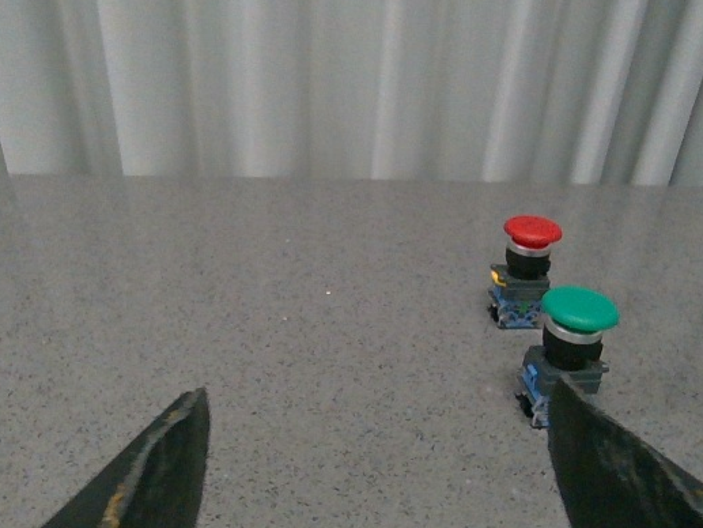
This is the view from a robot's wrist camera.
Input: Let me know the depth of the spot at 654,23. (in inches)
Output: 25.2 inches.
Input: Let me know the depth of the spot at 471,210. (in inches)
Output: 24.0 inches.
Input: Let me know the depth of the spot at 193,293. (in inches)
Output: 16.7 inches.
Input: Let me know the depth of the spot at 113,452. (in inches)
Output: 10.8 inches.
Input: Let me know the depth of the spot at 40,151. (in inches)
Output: 25.9 inches.
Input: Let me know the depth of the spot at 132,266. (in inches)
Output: 18.1 inches.
